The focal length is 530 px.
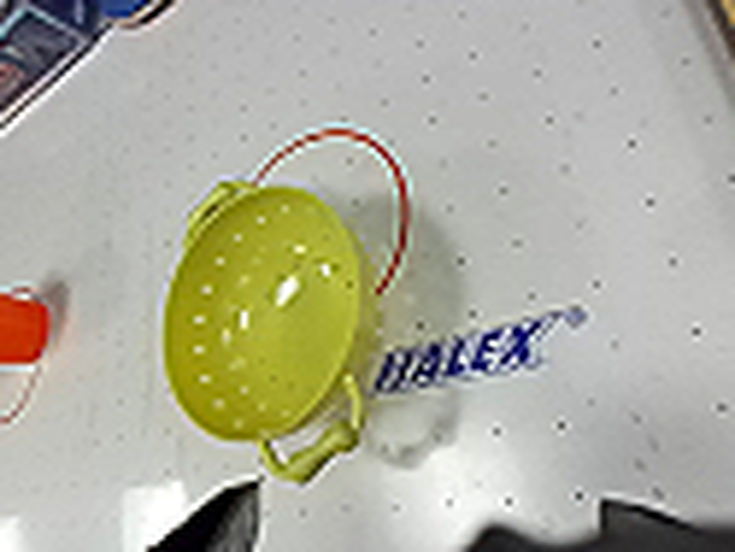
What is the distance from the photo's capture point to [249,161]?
0.35 meters

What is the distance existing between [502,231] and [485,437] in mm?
89

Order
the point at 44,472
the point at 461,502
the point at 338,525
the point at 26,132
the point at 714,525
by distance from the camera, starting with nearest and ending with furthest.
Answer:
the point at 714,525, the point at 461,502, the point at 338,525, the point at 44,472, the point at 26,132

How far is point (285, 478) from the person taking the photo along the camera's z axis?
0.21 meters

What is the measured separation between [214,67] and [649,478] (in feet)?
1.22

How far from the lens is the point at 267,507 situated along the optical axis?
279 mm

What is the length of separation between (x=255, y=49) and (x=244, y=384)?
237 millimetres

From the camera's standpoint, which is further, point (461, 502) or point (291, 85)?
point (291, 85)

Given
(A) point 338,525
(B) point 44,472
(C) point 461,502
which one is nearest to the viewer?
(C) point 461,502

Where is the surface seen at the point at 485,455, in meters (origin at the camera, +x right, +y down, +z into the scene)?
(0.048, 0.074, 0.221)

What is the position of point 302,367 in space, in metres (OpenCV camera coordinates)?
(-0.033, 0.046, 0.265)

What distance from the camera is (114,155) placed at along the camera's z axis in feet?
1.47

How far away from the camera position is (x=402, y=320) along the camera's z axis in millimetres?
257

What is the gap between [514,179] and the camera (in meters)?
0.24

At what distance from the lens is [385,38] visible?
0.30 m

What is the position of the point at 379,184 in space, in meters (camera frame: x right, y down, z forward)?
(0.006, -0.048, 0.282)

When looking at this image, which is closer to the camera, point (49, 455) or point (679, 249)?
point (679, 249)

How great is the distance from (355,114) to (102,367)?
264 millimetres

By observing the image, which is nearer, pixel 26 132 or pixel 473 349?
pixel 473 349

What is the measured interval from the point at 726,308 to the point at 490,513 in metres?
0.12

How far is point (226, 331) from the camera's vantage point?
0.952 ft

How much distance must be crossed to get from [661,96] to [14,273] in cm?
54.7

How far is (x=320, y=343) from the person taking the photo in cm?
26.3
